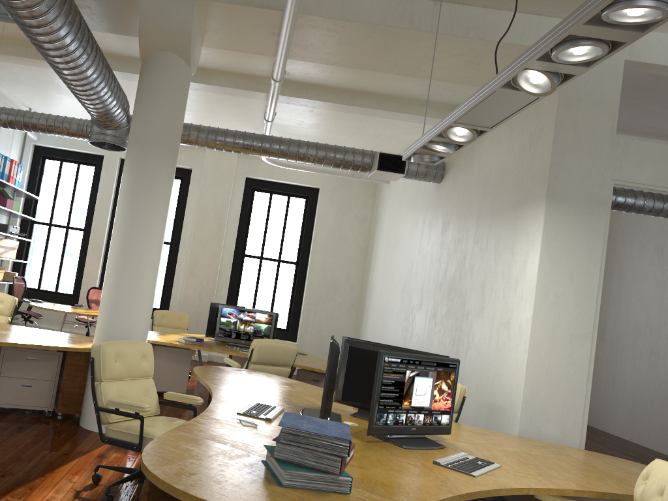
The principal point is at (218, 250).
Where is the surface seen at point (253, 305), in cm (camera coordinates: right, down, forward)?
(75, 118, 1237)

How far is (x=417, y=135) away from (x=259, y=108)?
8.45ft

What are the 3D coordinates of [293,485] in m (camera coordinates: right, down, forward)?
(0.31, 0.97, 2.40)

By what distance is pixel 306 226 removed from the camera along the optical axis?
40.5 ft

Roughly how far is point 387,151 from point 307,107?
2.41 meters

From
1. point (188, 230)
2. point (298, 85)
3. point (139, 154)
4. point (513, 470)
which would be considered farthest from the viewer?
point (188, 230)

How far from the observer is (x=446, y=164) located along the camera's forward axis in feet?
26.3

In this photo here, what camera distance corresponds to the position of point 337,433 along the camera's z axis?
2507 millimetres

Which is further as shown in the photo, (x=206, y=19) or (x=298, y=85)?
(x=298, y=85)

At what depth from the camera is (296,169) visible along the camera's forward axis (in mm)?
11181

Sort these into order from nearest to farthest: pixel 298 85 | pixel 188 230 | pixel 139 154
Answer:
pixel 139 154 → pixel 298 85 → pixel 188 230

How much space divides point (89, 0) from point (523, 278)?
4976 millimetres

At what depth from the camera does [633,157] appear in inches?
204

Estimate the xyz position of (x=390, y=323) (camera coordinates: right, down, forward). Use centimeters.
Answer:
(283, 121, 953)

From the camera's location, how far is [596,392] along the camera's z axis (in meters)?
11.3

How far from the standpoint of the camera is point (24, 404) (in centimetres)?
556

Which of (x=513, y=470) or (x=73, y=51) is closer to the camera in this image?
(x=513, y=470)

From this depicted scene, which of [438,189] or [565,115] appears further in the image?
[438,189]

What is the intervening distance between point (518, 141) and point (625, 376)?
7.24 m

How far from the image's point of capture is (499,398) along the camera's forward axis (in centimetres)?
546

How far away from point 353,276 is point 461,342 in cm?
553

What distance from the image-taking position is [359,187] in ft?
40.0

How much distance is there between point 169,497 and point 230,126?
27.8ft
